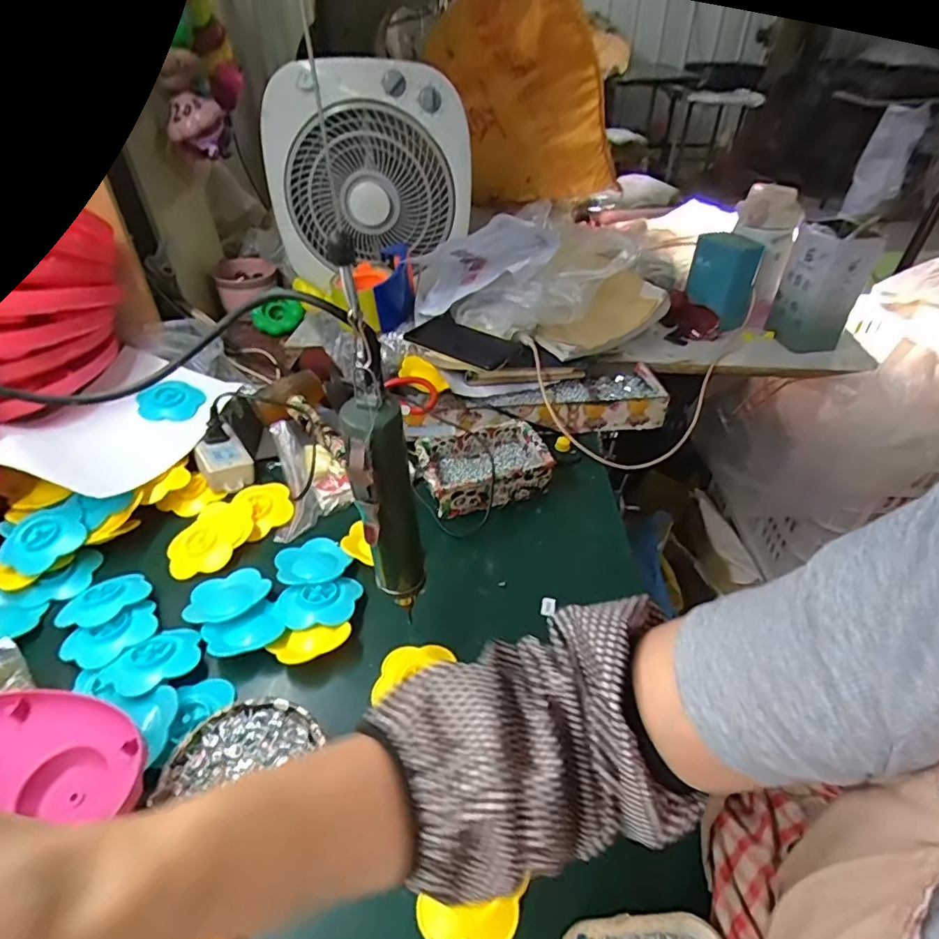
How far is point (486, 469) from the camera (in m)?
0.64
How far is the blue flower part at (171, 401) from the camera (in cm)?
71.6
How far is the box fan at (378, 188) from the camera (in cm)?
88.8
